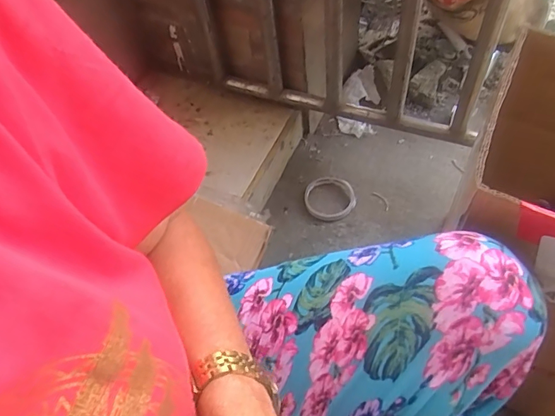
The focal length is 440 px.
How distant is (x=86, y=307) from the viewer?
17.1 centimetres

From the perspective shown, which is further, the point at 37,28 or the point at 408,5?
the point at 408,5

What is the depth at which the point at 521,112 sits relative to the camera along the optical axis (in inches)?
19.04

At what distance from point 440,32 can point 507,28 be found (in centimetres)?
17.4

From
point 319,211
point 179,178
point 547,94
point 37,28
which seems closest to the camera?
point 37,28

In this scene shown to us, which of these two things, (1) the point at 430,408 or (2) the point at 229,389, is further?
(1) the point at 430,408

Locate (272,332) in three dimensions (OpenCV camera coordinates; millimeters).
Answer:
(-3, 89, 319)

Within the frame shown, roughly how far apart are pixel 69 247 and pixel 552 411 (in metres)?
0.523

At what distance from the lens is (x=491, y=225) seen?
30.3cm

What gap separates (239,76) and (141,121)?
0.561 m

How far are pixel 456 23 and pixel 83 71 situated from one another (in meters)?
0.681

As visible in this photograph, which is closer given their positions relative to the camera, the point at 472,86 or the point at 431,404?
the point at 431,404

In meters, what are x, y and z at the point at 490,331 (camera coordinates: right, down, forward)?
(0.130, 0.076, 0.256)

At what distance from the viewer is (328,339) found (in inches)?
11.57

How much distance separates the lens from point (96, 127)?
0.686ft

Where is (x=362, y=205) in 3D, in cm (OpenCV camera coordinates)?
(14.2, -0.4, 71.5)

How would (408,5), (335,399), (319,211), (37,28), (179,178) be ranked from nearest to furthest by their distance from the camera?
(37,28) → (179,178) → (335,399) → (408,5) → (319,211)

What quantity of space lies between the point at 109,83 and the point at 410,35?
0.446 metres

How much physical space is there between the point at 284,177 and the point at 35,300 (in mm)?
612

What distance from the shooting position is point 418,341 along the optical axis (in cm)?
27.0

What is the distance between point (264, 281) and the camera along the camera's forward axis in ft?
1.163

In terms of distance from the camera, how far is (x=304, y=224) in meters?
0.709

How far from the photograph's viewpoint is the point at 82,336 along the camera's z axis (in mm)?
170
